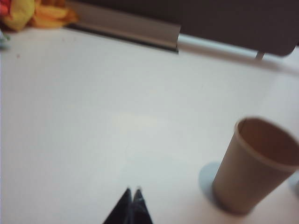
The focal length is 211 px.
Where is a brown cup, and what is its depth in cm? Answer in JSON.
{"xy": [254, 165], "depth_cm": 20.2}
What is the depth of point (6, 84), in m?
0.352
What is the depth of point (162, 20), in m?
0.705
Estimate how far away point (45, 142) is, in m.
0.275
